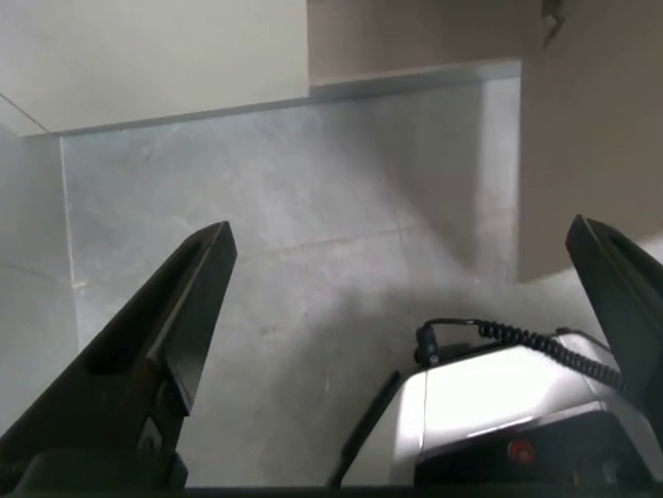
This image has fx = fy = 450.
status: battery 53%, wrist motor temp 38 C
Prompt: what is distance between the floor tiles @ (343, 180) and the spot at (502, 444)
Response: roughly 50.3 cm

Prompt: Which of the spot at (520, 443) and the spot at (369, 85) is the camera farther from?
Response: The spot at (369, 85) is more distant.

Prompt: is the spot at (511, 85) more distant from the lens than the spot at (502, 444)
Response: Yes

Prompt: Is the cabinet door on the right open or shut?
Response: It's open.

Prompt: Give me the range from the camera to the spot at (405, 213).
Response: About 81.9 cm.

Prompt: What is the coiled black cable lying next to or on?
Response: It runs over the top of the silver and black machine at the lower right.

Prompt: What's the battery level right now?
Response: The battery is at 53%.

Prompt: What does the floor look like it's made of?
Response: It looks like grey ceramic or stone tile.

